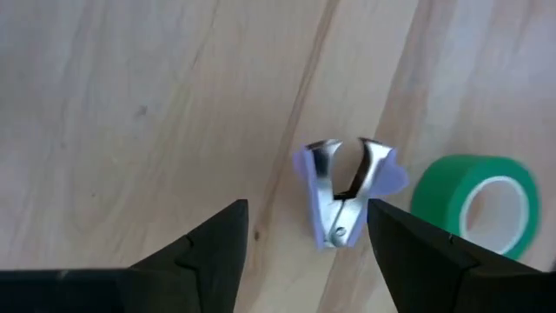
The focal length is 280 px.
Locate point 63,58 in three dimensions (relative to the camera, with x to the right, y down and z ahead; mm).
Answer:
(-82, -38, 105)

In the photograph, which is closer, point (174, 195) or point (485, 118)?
point (174, 195)

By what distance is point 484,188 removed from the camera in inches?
5.77

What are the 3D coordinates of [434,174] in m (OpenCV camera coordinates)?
(0.080, 0.008, 0.145)

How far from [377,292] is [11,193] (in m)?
0.172

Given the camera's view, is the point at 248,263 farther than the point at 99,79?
Yes

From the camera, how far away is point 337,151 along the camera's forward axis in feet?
0.452

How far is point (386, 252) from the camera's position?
0.294 ft

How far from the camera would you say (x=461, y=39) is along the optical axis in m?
0.150

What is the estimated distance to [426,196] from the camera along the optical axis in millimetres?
144

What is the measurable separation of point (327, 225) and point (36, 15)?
140 mm

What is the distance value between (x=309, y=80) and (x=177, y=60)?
0.058 metres

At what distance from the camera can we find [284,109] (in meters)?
0.129

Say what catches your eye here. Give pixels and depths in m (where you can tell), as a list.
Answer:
- lilac staple remover [350, 192]: 0.129 m
- tape roll [473, 204]

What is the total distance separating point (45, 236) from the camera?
110 millimetres

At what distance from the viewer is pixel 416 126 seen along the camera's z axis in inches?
5.84

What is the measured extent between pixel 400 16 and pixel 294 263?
0.437 feet

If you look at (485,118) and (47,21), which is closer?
(47,21)
